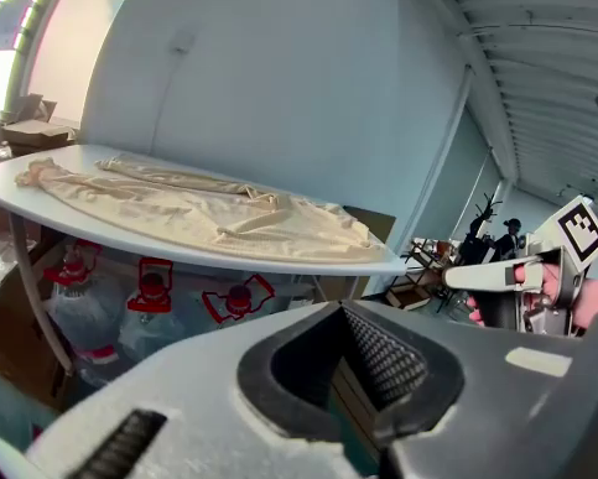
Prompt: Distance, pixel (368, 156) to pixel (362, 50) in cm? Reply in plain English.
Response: It's about 64.6 cm.

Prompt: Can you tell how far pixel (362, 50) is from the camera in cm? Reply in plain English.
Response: The camera is 68.0 cm from pixel (362, 50).

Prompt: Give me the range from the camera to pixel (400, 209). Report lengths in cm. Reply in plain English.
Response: Roughly 143.7 cm from the viewpoint.

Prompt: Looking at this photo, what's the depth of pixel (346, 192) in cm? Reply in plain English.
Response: Its depth is about 113.8 cm.

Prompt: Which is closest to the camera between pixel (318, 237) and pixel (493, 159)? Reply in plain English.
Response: Pixel (318, 237) is the nearer one.

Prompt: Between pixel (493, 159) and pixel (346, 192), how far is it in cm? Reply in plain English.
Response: Around 343.2 cm, point to point.

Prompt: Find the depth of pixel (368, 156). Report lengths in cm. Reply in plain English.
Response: About 105.5 cm from the camera.

